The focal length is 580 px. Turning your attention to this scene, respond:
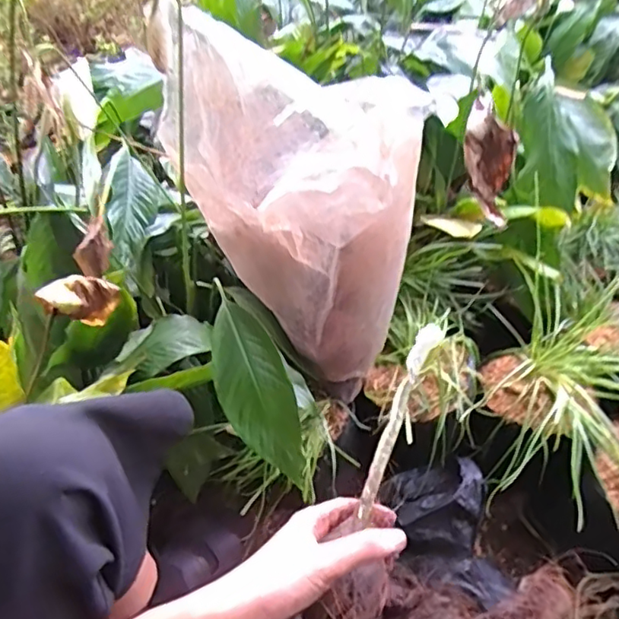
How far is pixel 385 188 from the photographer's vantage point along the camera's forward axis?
0.474m

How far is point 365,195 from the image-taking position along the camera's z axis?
473 mm

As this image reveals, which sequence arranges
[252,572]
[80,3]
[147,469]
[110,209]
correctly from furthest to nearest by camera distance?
[80,3]
[110,209]
[147,469]
[252,572]

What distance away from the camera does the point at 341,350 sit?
0.667 m

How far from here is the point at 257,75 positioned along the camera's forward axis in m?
0.497

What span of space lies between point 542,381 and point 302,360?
0.311 meters

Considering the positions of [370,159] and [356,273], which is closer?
[370,159]

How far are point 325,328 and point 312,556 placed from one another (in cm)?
32.2

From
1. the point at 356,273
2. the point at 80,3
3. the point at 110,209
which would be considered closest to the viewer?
the point at 356,273

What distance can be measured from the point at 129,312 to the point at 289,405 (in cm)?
19.2

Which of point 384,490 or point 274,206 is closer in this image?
point 274,206

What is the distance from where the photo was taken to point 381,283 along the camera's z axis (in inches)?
24.45

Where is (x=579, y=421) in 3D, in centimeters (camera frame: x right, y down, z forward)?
(31.8, 13.2, 68.0)

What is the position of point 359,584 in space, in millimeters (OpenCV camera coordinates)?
(32, 177, 370)

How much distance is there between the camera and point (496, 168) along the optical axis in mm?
423

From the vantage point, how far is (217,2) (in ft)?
2.806

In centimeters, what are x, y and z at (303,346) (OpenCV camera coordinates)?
(-0.6, 4.2, 65.2)

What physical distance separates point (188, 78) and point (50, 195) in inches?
9.48

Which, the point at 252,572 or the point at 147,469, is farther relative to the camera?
the point at 147,469

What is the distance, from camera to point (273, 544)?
14.72 inches

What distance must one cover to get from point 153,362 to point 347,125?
30.7cm

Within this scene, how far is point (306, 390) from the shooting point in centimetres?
60.5

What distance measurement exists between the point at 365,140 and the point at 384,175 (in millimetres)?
38
